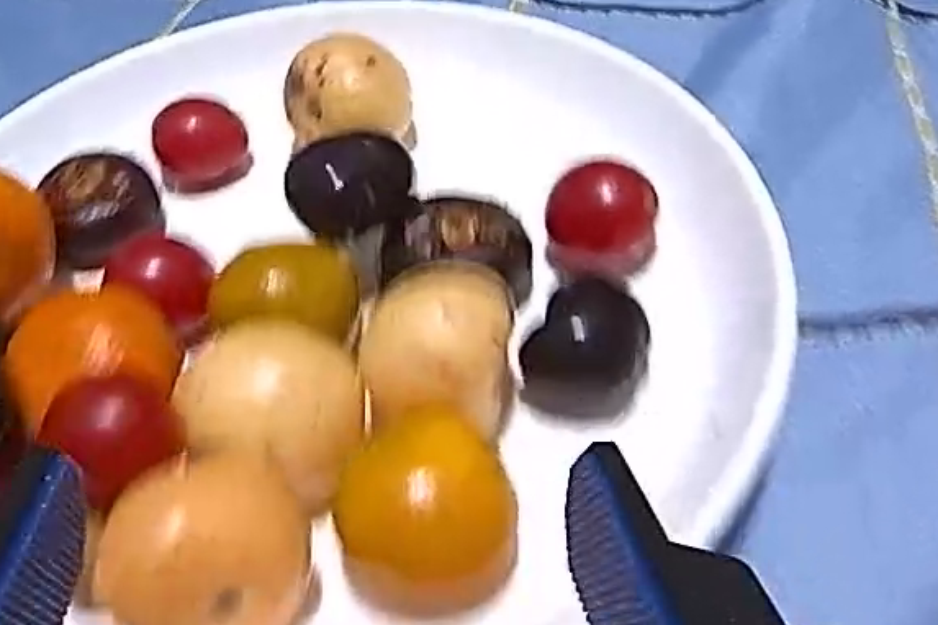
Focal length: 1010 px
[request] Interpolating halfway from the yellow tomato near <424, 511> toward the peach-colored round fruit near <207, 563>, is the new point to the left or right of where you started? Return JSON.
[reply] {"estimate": "left"}
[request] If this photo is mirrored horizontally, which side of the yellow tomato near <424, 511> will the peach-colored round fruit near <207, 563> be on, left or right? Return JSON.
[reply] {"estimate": "right"}
